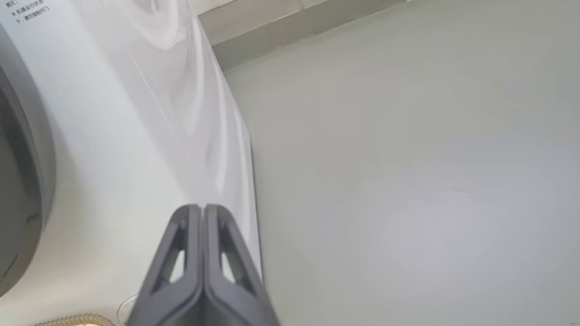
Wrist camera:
distance from camera to the spot at pixel (x=413, y=154)?
Approximately 82cm.
How far into the scene is the spot at pixel (x=107, y=73), counting from the camera?
Approximately 38cm.
Is the spot at pixel (x=195, y=171) or the spot at pixel (x=207, y=99) the nearer one?
The spot at pixel (x=195, y=171).
Quick one: depth of the spot at pixel (x=12, y=299)?
Approximately 53cm.
Give me the direct distance from the spot at pixel (x=195, y=171) to the spot at pixel (x=207, y=99).
Approximately 21cm.
